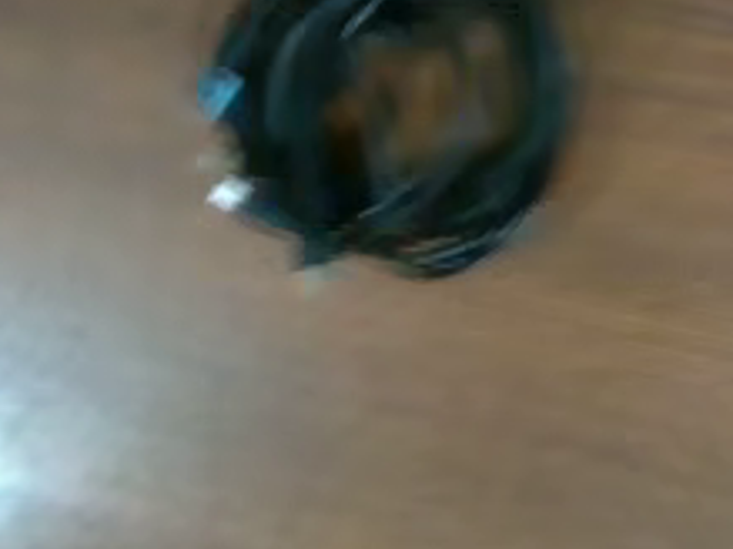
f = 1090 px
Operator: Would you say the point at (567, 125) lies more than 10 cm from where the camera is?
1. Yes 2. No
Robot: 1
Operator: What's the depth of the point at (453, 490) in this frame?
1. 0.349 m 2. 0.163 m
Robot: 1
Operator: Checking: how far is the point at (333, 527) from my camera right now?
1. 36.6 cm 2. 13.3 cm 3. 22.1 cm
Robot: 1
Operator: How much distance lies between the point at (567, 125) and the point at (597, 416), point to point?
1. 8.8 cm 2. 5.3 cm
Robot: 1
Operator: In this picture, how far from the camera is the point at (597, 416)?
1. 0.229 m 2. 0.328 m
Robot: 2
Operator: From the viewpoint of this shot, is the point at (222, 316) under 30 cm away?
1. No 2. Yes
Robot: 1
